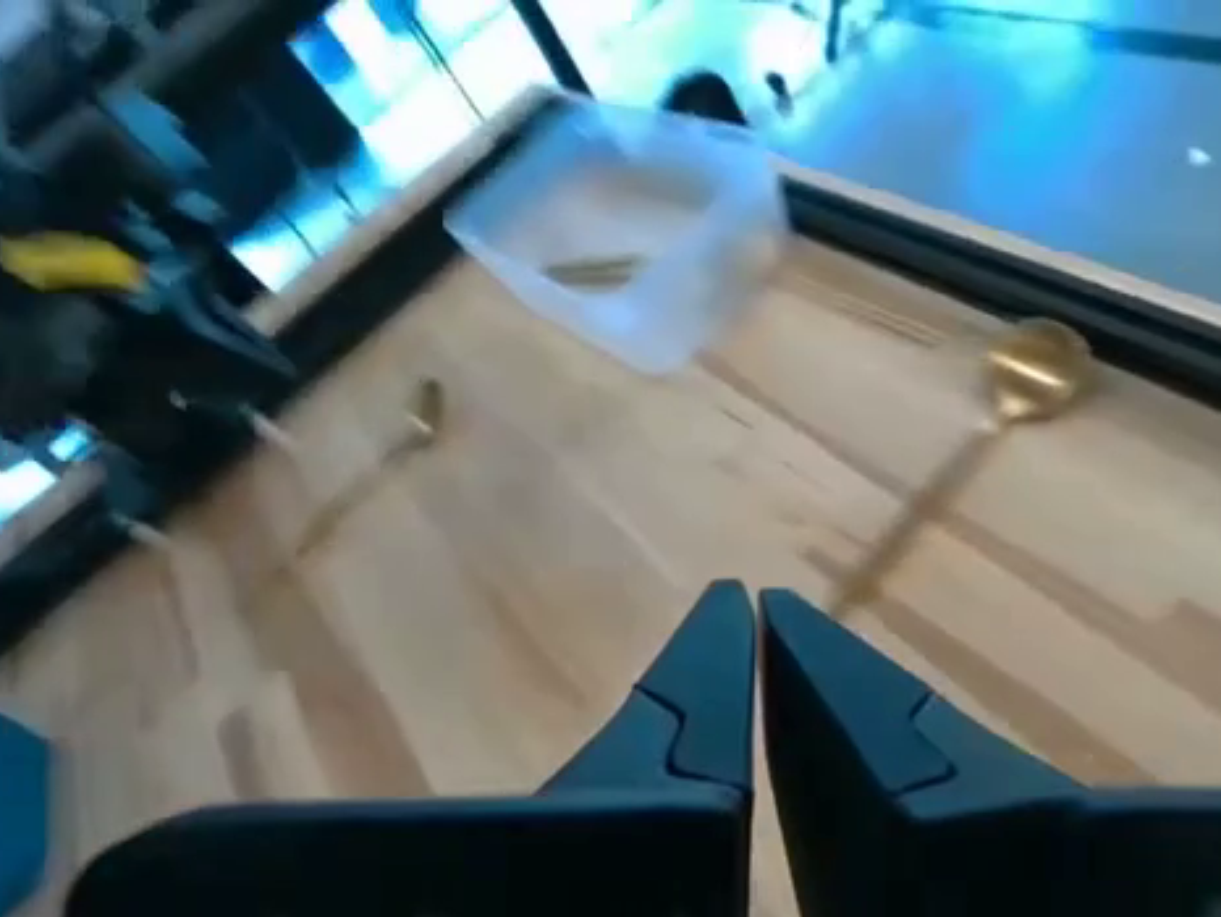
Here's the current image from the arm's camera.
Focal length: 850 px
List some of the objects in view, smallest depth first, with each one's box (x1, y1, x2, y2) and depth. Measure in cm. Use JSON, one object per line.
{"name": "gold spoon", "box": [831, 320, 1095, 618], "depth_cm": 33.5}
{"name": "gold spoon", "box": [293, 377, 445, 558], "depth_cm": 51.3}
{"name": "clear plastic container", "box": [445, 102, 789, 375], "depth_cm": 53.1}

